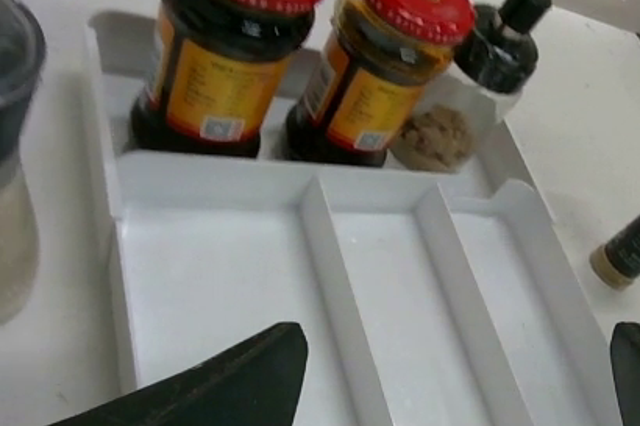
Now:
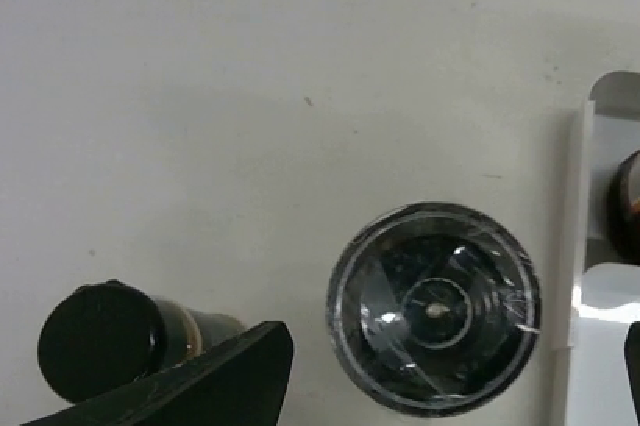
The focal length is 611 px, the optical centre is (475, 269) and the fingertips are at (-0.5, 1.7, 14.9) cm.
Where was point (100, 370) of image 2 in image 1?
out of view
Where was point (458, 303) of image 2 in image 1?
out of view
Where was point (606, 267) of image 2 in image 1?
[139, 153]
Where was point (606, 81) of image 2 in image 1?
[102, 24]
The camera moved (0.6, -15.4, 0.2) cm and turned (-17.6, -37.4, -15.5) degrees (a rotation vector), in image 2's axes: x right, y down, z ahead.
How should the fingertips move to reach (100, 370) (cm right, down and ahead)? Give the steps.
In image 1: out of view, so can't triangulate
Depth by eye ≈ 19.5 cm
Right of the camera ≈ -12.1 cm
Down from the camera ≈ 3.3 cm
Offset = (right, down, depth) − fingertips = (-12.1, 3.3, 19.5) − (-0.5, 1.7, 14.9) = (-11.6, 1.6, 4.6) cm
Is that point where the fingertips would close? no
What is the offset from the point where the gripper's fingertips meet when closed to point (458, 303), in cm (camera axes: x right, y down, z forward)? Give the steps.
In image 1: out of view, so can't triangulate
Depth by eye ≈ 17.6 cm
Right of the camera = (x − centre x) × depth / focal length = (458 − 475) × 17.6 / 611 = -0.5 cm
Down from the camera = (y − centre y) × depth / focal length = (303 − 269) × 17.6 / 611 = 1.0 cm
Offset = (right, down, depth) − fingertips = (-0.5, 1.0, 17.6) − (-0.5, 1.7, 14.9) = (0.0, -0.7, 2.7) cm
Is that point where the fingertips would close? no
